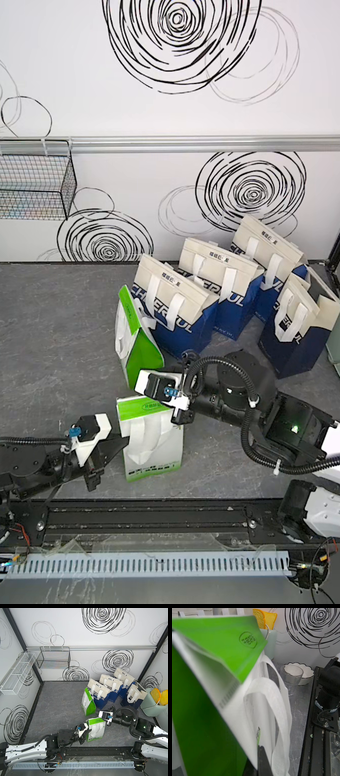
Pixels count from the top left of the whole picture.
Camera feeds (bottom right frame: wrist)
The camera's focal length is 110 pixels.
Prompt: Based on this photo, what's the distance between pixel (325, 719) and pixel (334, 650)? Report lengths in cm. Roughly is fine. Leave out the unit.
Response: 39

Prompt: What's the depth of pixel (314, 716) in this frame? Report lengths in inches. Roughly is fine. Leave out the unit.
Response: 14

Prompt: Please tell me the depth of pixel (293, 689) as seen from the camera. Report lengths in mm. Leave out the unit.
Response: 432

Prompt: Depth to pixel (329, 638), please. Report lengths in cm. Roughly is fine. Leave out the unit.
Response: 55

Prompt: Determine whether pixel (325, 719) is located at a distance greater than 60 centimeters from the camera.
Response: No

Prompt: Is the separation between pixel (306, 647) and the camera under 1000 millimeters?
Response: Yes

